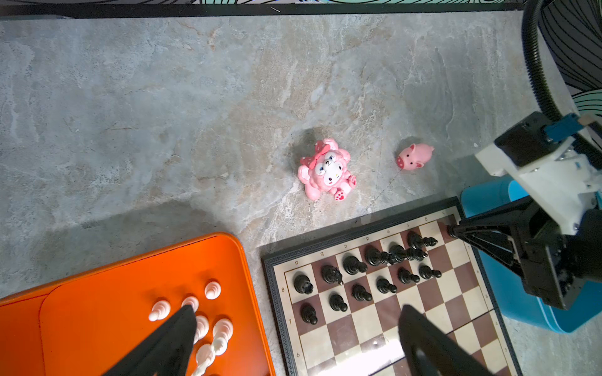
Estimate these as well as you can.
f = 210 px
[request] If a curtain were drawn across the photo starting from the left edge, would the pink pig near (414,156) be hidden before the centre is?
[reply] No
[request] Which way should the gripper move sideways to back away from the pink pig near (414,156), right or left, from the camera's view?
[reply] Left
